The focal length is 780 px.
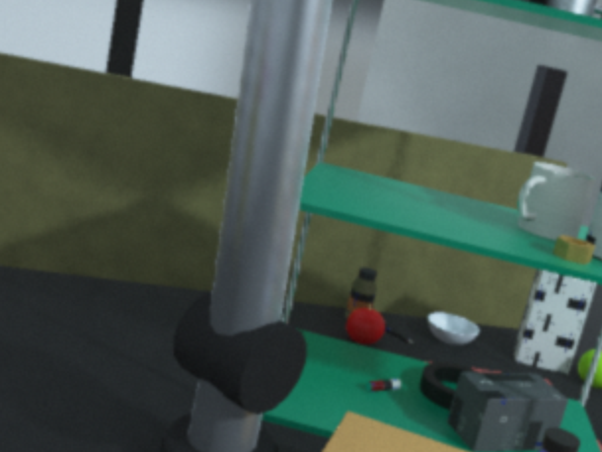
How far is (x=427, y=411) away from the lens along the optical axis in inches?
40.35

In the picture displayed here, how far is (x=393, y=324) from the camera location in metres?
1.330

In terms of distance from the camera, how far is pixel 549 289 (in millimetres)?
1241

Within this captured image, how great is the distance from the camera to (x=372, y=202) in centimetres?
94.9

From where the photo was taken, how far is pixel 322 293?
1.490 m

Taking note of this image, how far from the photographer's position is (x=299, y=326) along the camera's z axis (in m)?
1.239

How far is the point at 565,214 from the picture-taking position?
95.2 cm
